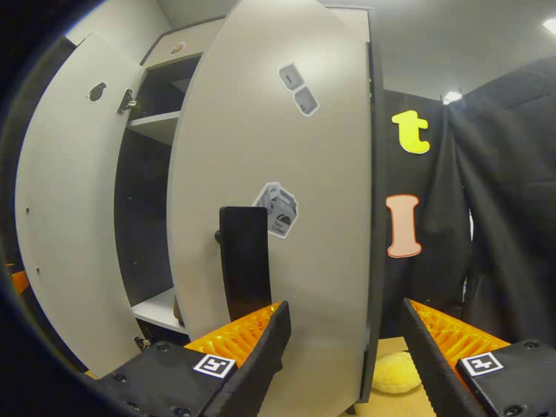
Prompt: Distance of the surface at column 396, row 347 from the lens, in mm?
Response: That's 679 mm.

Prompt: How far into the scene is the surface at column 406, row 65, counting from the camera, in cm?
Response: It's 90.7 cm away.

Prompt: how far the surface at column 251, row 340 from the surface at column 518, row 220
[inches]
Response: My estimate is 36.9 in.

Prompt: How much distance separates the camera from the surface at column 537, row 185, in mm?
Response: 403 mm.

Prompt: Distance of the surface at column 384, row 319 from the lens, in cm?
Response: About 85.4 cm.

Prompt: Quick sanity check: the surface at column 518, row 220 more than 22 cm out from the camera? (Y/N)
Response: Y

